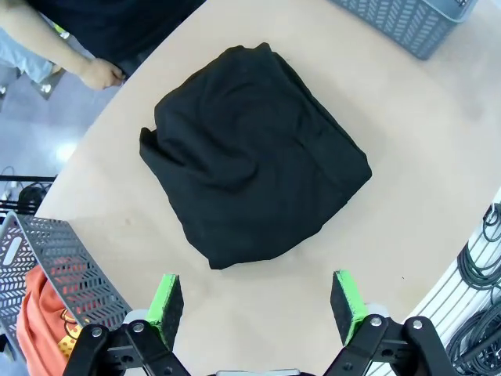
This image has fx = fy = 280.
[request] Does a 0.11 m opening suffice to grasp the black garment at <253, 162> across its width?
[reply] No
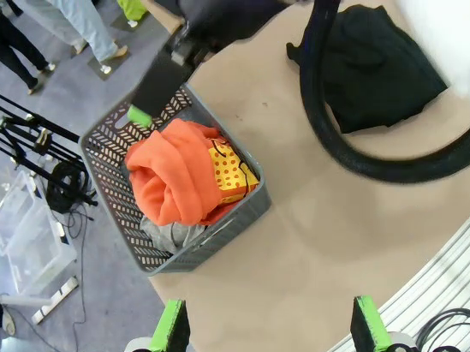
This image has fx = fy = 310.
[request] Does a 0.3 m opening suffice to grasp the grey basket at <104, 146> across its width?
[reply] Yes
